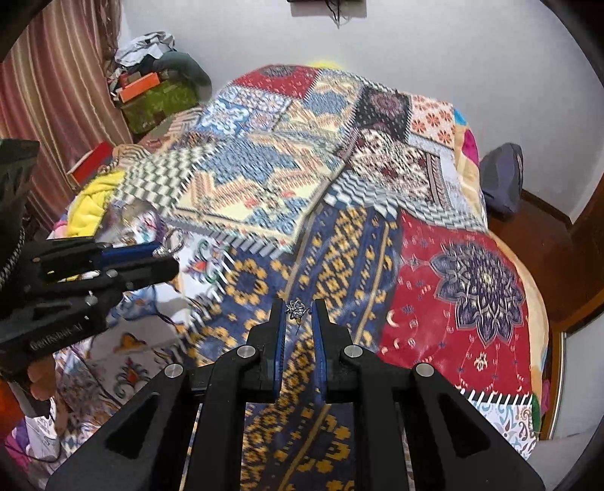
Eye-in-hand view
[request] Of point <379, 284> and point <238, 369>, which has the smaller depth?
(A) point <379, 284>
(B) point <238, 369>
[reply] (B) point <238, 369>
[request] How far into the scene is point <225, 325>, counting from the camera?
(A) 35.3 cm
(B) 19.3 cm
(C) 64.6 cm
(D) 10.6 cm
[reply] (B) 19.3 cm
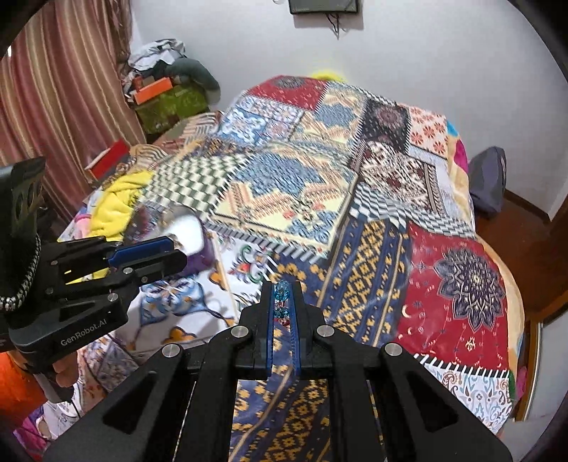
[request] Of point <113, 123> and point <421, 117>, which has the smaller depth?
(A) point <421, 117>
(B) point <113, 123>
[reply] (A) point <421, 117>
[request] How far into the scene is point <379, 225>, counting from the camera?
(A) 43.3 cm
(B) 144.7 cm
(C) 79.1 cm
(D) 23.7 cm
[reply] (D) 23.7 cm
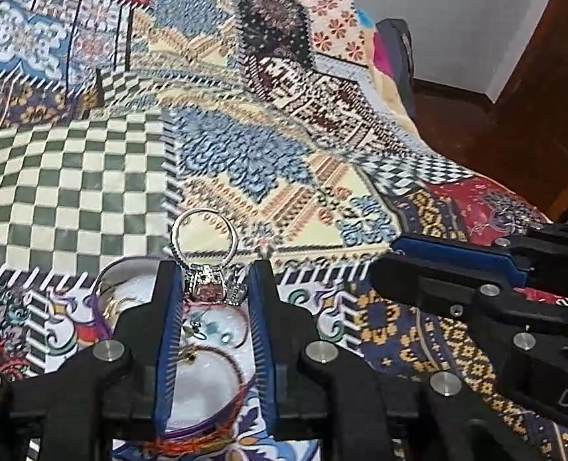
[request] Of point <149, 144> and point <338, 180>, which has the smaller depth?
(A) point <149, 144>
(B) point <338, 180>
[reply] (A) point <149, 144>
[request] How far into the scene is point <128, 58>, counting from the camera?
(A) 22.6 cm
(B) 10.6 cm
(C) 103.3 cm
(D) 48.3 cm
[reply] (D) 48.3 cm
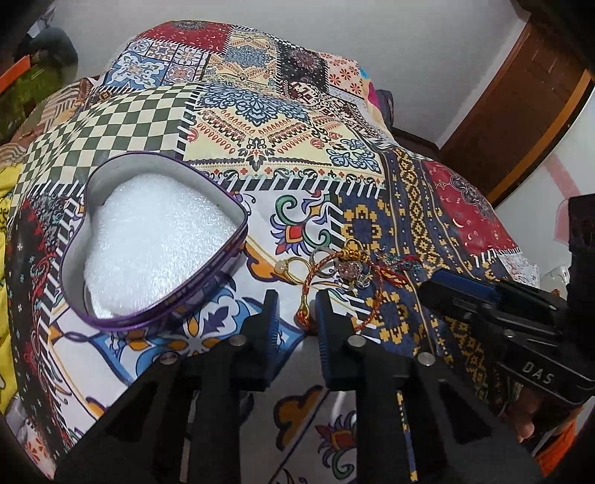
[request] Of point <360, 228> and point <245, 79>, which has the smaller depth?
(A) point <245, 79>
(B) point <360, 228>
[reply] (B) point <360, 228>
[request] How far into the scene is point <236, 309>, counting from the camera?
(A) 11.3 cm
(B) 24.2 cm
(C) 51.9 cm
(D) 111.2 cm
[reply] (A) 11.3 cm
